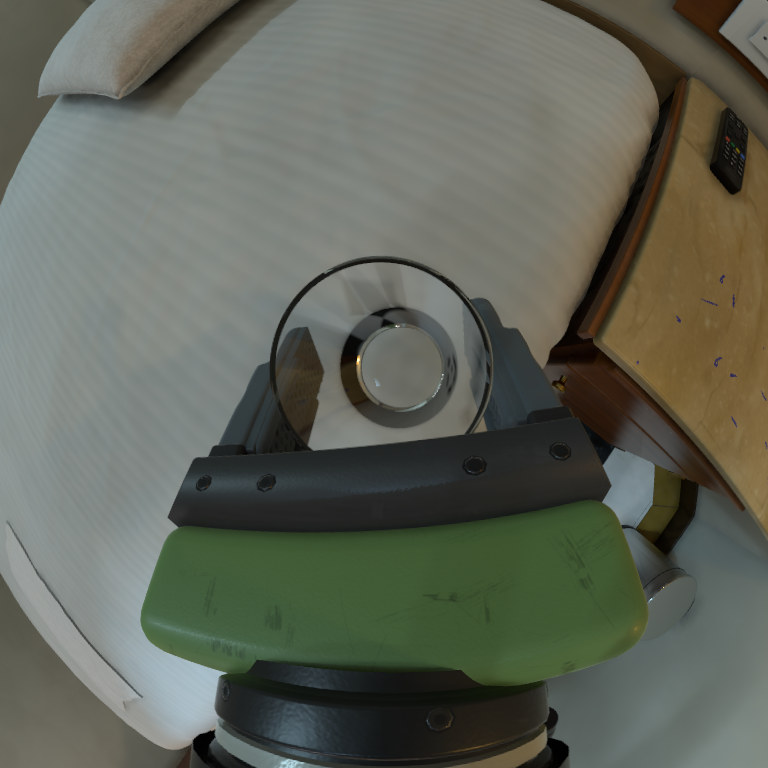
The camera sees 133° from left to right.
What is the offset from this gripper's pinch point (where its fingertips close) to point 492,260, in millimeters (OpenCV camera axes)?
(75, -67, 66)

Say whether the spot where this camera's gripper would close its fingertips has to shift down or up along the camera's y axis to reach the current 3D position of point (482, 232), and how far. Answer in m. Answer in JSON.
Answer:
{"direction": "up", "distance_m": 0.089}

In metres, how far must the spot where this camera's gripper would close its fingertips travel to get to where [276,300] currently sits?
0.129

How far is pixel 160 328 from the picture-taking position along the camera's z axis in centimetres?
25.8

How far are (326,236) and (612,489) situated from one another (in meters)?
0.899

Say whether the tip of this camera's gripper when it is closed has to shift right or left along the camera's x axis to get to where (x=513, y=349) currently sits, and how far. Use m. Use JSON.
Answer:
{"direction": "right", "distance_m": 0.040}

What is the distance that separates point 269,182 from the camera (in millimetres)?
236

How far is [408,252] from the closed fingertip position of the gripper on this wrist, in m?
0.105

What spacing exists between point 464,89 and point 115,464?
1.700ft

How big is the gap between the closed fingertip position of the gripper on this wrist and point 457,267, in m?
0.106

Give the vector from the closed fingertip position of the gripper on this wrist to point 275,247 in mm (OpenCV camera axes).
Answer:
(-88, -86, 86)

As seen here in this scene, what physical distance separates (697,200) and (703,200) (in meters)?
0.012

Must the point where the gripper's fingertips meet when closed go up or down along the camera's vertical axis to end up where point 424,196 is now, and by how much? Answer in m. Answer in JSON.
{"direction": "up", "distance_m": 0.120}

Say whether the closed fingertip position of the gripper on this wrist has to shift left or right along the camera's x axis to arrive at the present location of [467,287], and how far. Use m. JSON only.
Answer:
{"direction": "right", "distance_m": 0.057}

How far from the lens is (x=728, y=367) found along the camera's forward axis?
19.7 cm

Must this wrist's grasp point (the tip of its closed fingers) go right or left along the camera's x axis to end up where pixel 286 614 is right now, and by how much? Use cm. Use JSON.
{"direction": "left", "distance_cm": 1.8}

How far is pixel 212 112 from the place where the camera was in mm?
239

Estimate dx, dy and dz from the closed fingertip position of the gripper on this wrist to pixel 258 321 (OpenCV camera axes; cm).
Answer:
(-10.0, -2.7, 9.0)

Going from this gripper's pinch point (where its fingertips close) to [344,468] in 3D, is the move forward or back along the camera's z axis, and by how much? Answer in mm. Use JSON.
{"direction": "back", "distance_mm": 86}

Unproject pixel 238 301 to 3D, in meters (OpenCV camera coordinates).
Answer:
(-0.118, -0.067, 0.245)
